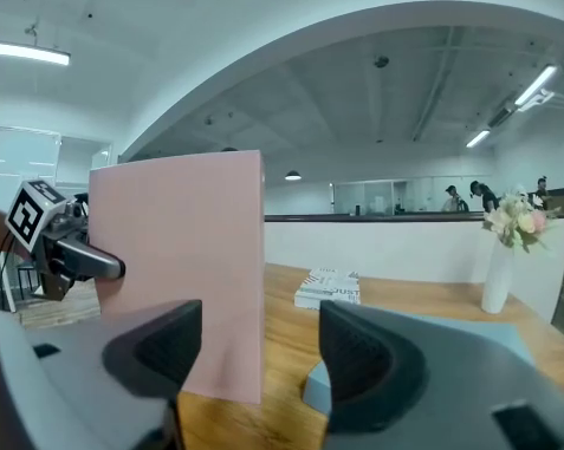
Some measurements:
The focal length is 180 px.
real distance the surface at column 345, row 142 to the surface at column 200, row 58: 5.369 m
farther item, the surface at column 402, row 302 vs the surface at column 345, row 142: the surface at column 345, row 142
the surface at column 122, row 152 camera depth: 2.175 m
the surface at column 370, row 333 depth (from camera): 0.058 m
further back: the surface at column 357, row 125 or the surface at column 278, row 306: the surface at column 357, row 125
